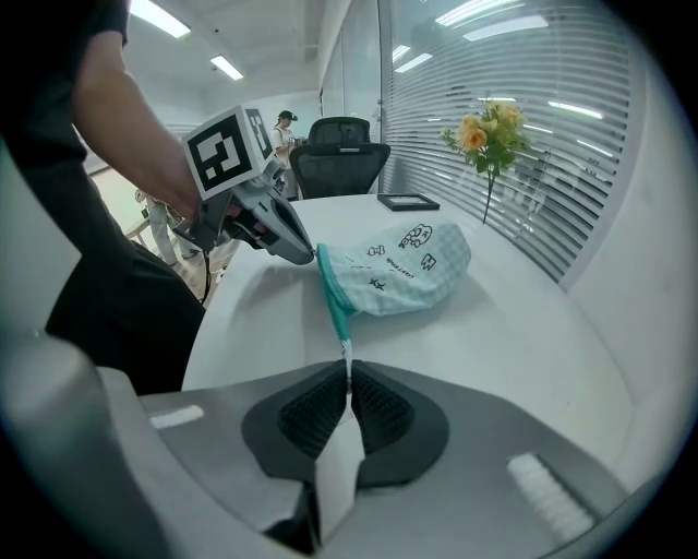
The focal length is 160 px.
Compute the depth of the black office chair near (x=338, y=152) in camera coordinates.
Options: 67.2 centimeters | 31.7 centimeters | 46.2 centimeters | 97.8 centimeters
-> 67.2 centimeters
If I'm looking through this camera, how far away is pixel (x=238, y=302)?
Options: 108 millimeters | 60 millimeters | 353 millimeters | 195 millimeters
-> 195 millimeters
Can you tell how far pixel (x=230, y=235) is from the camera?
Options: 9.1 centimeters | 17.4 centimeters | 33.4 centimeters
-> 17.4 centimeters
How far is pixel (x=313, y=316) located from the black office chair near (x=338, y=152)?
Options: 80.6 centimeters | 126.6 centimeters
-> 80.6 centimeters
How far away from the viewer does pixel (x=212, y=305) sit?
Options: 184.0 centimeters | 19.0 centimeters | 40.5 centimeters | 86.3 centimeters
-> 19.0 centimeters
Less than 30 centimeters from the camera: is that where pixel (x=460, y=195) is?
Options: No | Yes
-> No
